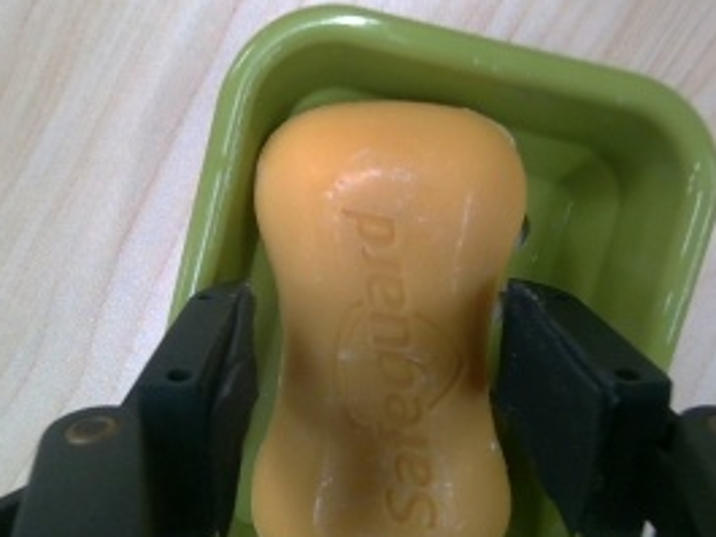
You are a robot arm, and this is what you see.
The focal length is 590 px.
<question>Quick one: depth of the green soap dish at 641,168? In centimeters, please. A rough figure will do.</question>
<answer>12</answer>
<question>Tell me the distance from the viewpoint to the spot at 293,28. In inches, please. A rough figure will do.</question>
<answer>4</answer>
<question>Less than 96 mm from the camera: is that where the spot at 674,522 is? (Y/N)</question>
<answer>Y</answer>
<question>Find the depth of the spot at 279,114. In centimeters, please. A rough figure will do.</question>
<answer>12</answer>
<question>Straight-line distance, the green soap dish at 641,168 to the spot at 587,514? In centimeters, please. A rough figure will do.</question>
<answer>7</answer>
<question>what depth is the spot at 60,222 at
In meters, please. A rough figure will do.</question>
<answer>0.14</answer>
